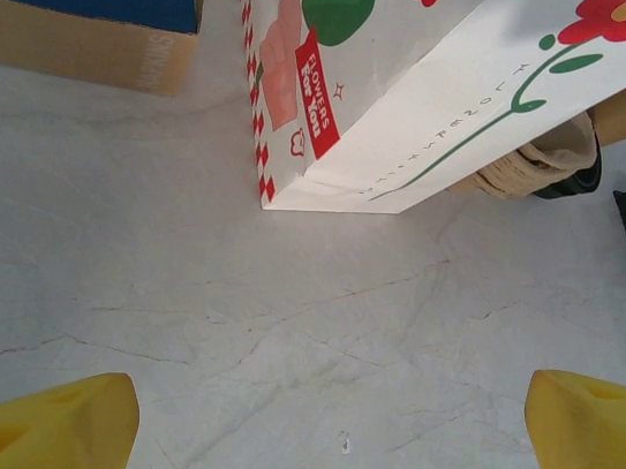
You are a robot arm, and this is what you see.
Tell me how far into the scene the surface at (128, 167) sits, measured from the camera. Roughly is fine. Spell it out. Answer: twenty-six centimetres
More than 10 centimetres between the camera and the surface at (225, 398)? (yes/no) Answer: yes
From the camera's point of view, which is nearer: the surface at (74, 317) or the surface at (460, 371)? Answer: the surface at (74, 317)
